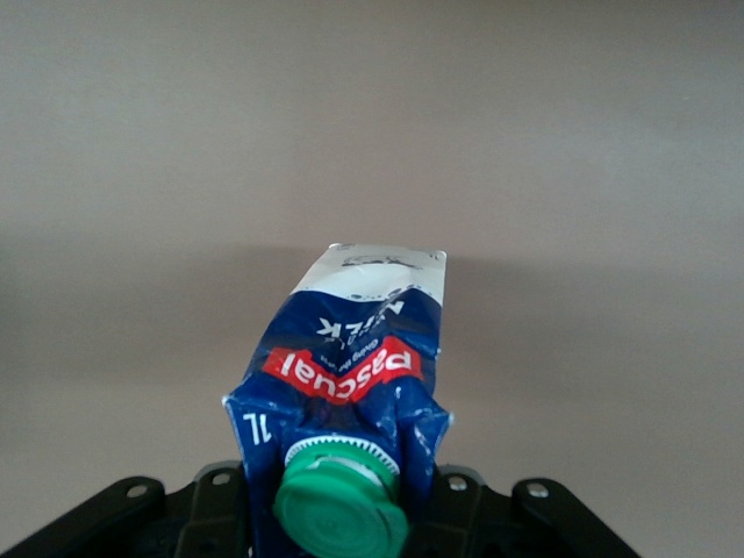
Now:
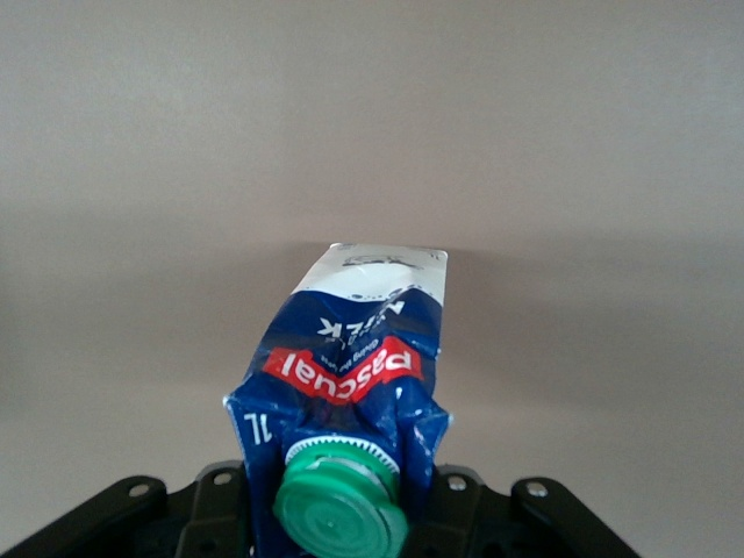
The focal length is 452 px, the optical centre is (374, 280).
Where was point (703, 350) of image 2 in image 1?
[612, 373]
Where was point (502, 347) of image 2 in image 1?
[463, 374]
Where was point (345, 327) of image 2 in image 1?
moved
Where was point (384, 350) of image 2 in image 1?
moved
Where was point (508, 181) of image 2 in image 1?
[468, 244]
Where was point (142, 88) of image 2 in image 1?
[169, 161]
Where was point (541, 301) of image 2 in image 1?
[492, 337]
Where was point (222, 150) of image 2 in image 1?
[237, 213]
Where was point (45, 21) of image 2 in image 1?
[88, 103]
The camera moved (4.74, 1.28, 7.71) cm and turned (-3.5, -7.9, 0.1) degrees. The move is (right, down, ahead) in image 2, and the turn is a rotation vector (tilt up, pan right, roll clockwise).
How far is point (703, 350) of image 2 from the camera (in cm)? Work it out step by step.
In image 1: (612, 373)
Lens distortion: small
With the camera's turn undone = (612, 373) rotated by (3.5, 7.9, -0.1) degrees = (695, 351)
Shift in x = 695 − 703 = -8 px, too small to triangulate
Depth by eye ≈ 35.6 cm
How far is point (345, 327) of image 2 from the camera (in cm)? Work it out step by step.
In image 1: it moved, so can't triangulate
Depth by eye ≈ 14.5 cm
